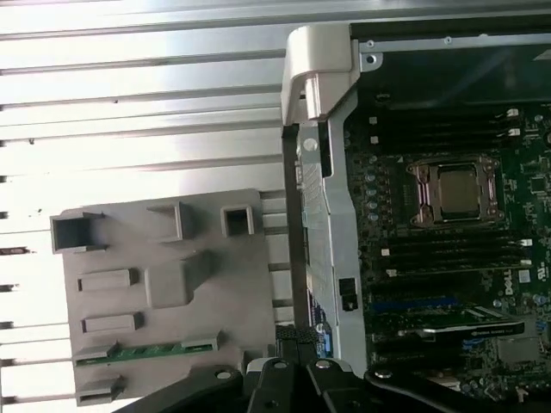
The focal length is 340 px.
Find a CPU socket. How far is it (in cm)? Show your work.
Pixel: (456, 188)
Endpoints: (418, 194), (495, 188)
Apparent size = √((495 − 418)² + (194 − 188)²) = 77 px
Real size ≈ 8.4 cm
Distance from the camera = focal length × real size / apparent size = 340 × 8.4 / 77 = 37.1 cm
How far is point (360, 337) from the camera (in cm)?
20.4
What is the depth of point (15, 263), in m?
0.37
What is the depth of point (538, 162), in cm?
36.5
